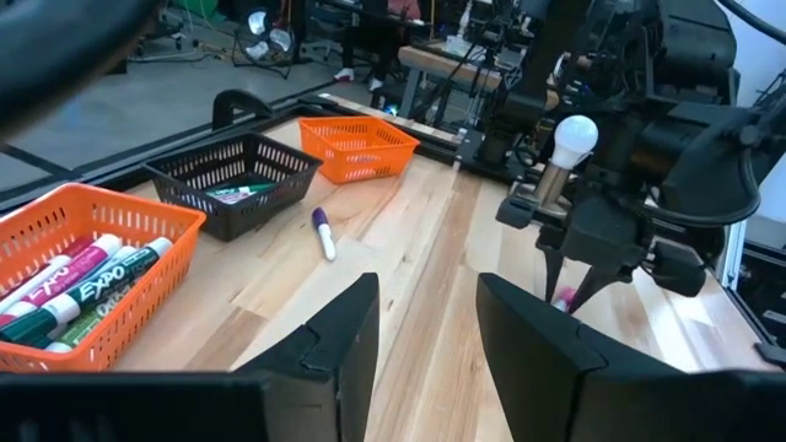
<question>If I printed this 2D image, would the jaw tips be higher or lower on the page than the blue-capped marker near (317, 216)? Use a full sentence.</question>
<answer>The jaw tips are lower in the 2D image.</answer>
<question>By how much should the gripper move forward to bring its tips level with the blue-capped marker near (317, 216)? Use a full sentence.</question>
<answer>Measured along the approach axis, the fingertips are short of the blue-capped marker near (317, 216) by 13.0 inches.</answer>
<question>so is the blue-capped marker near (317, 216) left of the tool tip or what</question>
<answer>Yes.</answer>
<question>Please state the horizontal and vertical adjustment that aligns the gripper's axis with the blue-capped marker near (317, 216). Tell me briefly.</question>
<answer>It's 3.9 inches left and 3.5 inches down.</answer>
